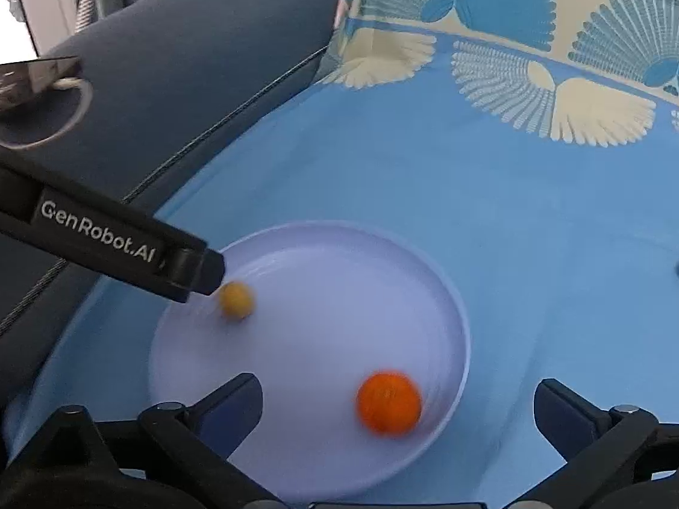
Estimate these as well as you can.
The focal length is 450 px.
### Would moving the gripper leftward in the image take it from the orange at (390, 402) toward the yellow-brown fruit at (235, 298)?
yes

### From the camera's view, which of left or right makes the statement 'the orange at (390, 402) lies to the ___ of the yellow-brown fruit at (235, 298)' untrue?
left

